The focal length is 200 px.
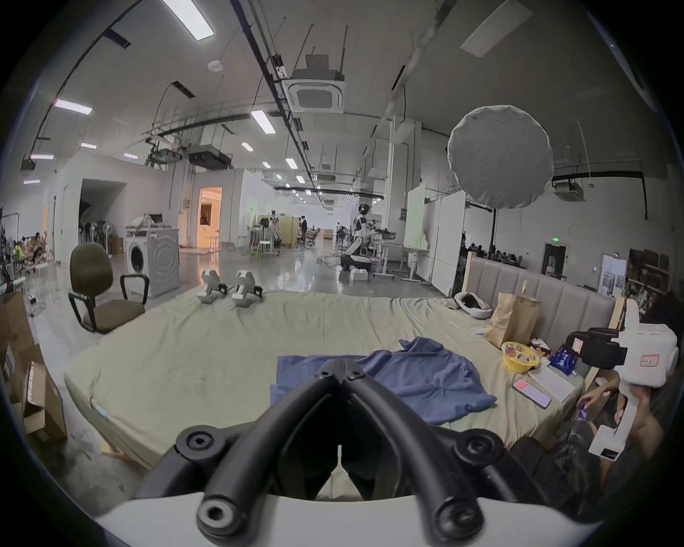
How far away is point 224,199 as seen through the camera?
241.78 inches

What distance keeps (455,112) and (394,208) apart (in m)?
3.653

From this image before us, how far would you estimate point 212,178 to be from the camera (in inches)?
231.62

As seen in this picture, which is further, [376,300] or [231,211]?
[231,211]

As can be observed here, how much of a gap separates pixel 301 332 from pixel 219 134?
7.883 metres

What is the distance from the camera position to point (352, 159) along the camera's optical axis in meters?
6.947

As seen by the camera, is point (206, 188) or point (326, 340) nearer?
point (326, 340)

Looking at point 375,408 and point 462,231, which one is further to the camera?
point 462,231

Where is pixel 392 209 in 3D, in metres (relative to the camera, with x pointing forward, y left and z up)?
(5.962, -1.558, 2.008)

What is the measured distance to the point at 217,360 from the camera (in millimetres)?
512

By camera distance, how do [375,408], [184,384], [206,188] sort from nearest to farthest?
[375,408]
[184,384]
[206,188]

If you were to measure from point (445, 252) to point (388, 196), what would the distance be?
134.69 inches

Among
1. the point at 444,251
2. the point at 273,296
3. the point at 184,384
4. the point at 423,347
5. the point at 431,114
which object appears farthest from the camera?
the point at 431,114

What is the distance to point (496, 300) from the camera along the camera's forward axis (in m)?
1.038

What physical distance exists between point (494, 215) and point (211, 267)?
4.774 m

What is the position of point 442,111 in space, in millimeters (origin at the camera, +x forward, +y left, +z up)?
(4125, -2913, 4742)

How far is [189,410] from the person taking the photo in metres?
0.304

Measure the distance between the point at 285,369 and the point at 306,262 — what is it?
15.346 feet

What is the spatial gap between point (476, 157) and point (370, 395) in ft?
5.288

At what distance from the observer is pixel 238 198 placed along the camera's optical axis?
244.27 inches

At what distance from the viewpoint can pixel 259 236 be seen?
618.7 centimetres

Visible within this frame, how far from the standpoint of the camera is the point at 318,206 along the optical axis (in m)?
7.195

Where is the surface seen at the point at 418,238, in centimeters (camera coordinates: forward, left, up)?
(410.2, -164.2, 78.3)
